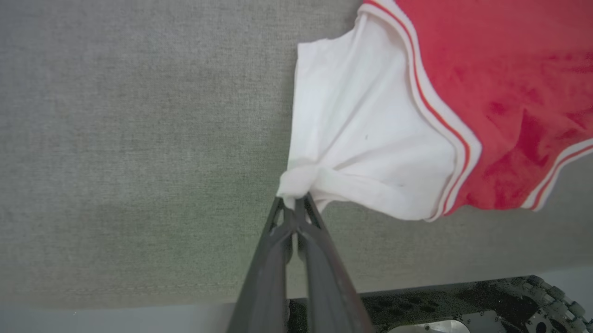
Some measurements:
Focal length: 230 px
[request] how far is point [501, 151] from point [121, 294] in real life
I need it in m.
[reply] 0.241 metres
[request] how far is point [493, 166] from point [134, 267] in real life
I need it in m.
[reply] 0.221 metres
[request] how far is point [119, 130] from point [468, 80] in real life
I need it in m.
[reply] 0.209 metres
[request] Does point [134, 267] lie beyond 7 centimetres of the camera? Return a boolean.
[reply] True
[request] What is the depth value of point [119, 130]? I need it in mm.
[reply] 132 millimetres
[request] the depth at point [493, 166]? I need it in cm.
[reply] 12.8 centimetres
